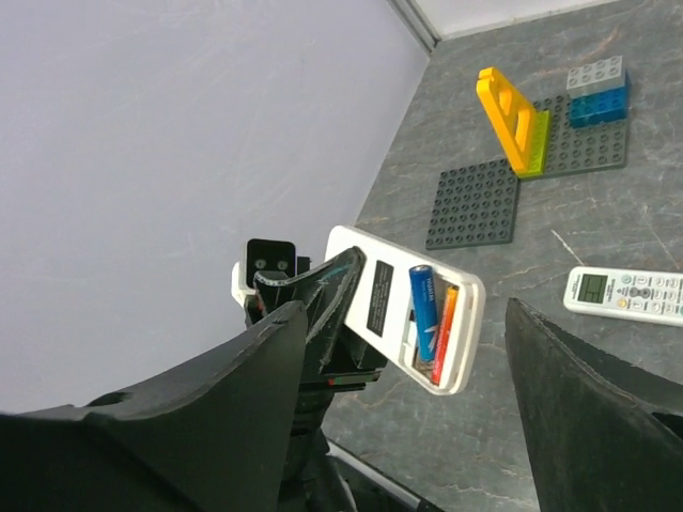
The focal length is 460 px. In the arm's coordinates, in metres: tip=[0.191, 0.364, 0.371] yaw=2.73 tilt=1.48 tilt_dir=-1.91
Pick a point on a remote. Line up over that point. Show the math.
Remote: pixel (394, 324)
Spot straight below the gripper: (656, 459)
Offset right in the picture ~ -0.044 m
Offset up in the picture ~ 0.026 m
Picture right, in the arm's axes = (cos(yaw), sin(yaw)) = (cos(2.73), sin(2.73)) = (-0.916, 0.400)
Picture up, in the arm's axes = (-sin(yaw), cos(yaw)) = (-0.400, -0.916)
Move = offset right * picture right + offset up * picture up = -0.044 * (-0.916, 0.400) + 0.026 * (-0.400, -0.916) = (0.030, -0.041) m
Target = tip + move = (0.191, 0.364) + (0.030, -0.041) = (0.221, 0.323) m
Length of the move = sqrt(0.030**2 + (-0.041)**2) = 0.051 m
Lined up before the move (within 0.02 m)? 0.051 >= 0.02, so no
